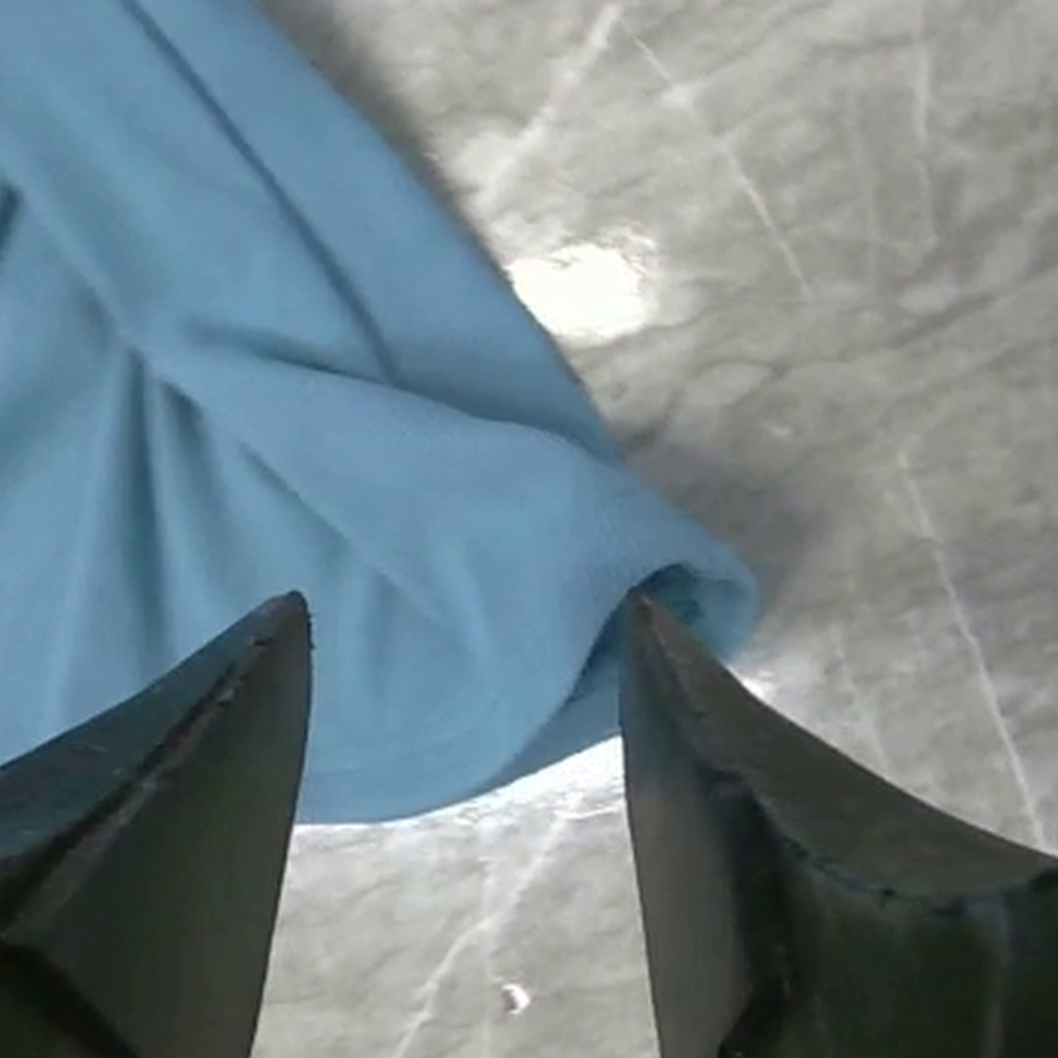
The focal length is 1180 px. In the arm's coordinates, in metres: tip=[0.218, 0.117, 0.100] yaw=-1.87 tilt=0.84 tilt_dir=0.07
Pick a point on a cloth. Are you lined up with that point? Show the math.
Cloth: at (22, 333)
Spot straight below the gripper: (620, 549)
Gap right in the image: about -0.156 m
Gap up in the image: about 0.041 m
Image right, in the arm's axes = (cos(yaw), sin(yaw)) = (cos(-1.87), sin(-1.87)) = (-0.295, -0.956)
Image up, in the arm's axes = (-sin(yaw), cos(yaw)) = (0.956, -0.295)
Move = gap right * image right + gap up * image up = -0.156 * (-0.295, -0.956) + 0.041 * (0.956, -0.295) = (0.085, 0.137) m
Goal = tip + move = (0.218, 0.117) + (0.085, 0.137) = (0.303, 0.254) m
Distance to move = sqrt(0.085^2 + 0.137^2) = 0.161 m
Lined up (within 0.02 m)? 0.161 >= 0.02, so no
